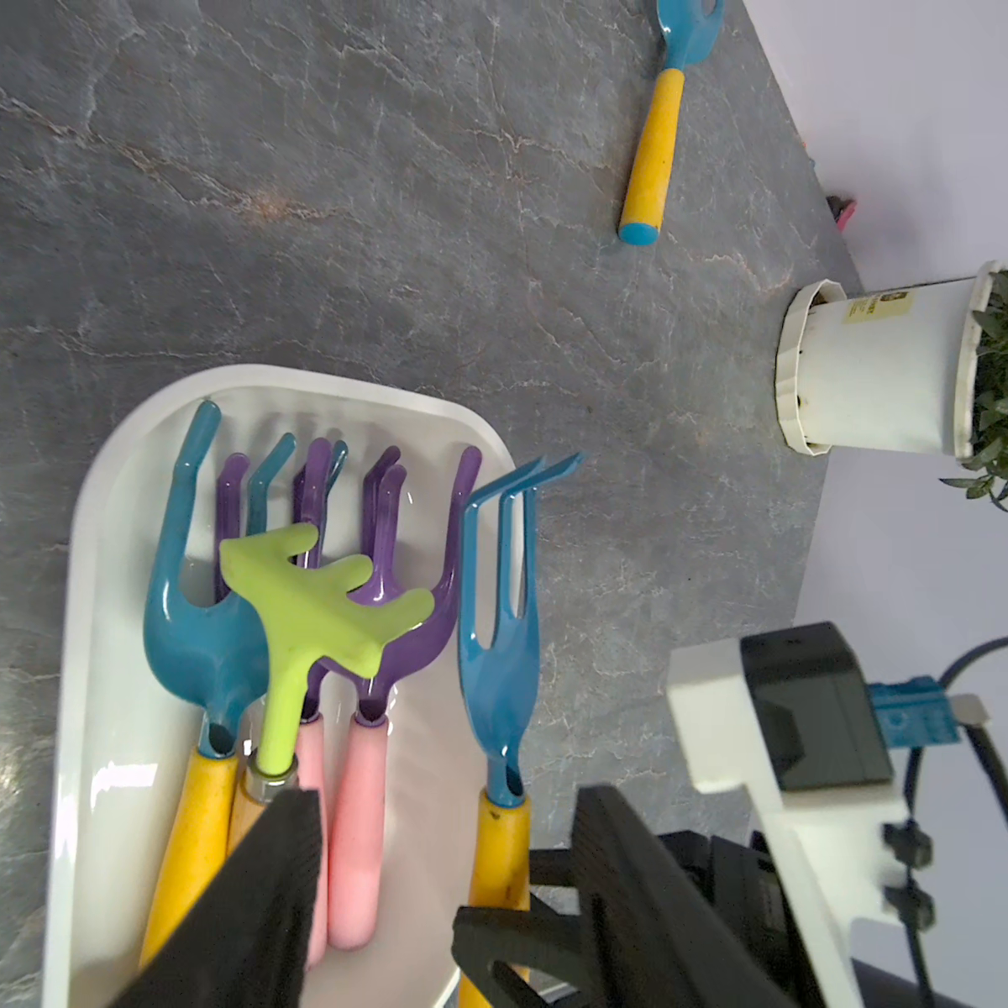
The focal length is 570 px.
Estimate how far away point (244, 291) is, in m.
0.222
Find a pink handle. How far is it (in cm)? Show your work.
Position in the image: (360, 800)
Edge pixels: (352, 948), (362, 723)
Size in pixels = √((362 − 352)² + (948 − 723)²) = 225 px
Physical size ≈ 9.7 cm
Depth = focal length × physical size ÷ size in pixels = 570 × 9.7 ÷ 225 = 24.6 cm
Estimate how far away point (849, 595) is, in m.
0.654
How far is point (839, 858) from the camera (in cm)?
13.3
